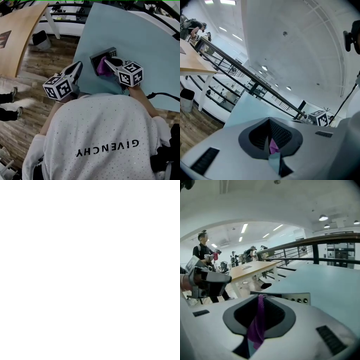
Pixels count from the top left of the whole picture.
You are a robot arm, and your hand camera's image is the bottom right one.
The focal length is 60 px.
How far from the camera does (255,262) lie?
1.40 metres

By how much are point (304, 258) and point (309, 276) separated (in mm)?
419

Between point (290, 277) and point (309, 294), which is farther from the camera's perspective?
point (290, 277)

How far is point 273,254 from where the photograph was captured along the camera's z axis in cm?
231.7

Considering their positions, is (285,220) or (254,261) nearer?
(254,261)

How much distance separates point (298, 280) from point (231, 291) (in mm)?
2339

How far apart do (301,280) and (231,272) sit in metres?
1.09

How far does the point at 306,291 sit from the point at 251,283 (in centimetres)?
200.8

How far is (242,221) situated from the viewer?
1.35 metres

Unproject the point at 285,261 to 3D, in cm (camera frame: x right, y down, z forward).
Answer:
(75.5, -40.0, 272.2)

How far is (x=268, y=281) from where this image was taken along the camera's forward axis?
173.7cm

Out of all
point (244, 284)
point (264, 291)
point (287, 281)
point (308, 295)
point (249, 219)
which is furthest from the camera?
point (244, 284)

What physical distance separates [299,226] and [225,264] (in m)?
5.94

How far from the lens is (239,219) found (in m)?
1.19

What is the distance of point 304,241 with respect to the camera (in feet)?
1.89

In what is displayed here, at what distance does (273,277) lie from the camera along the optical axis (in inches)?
62.82

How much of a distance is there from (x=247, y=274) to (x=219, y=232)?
4.83 metres

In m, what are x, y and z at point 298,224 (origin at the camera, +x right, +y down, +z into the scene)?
(1.856, -2.706, 2.760)

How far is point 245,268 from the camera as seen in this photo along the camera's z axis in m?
0.99

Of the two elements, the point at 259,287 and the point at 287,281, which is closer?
the point at 287,281

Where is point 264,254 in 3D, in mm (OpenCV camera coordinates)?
(-179, -487, 1768)

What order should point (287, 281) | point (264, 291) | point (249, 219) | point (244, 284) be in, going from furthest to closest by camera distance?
1. point (244, 284)
2. point (249, 219)
3. point (287, 281)
4. point (264, 291)

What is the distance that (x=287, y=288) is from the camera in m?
0.31
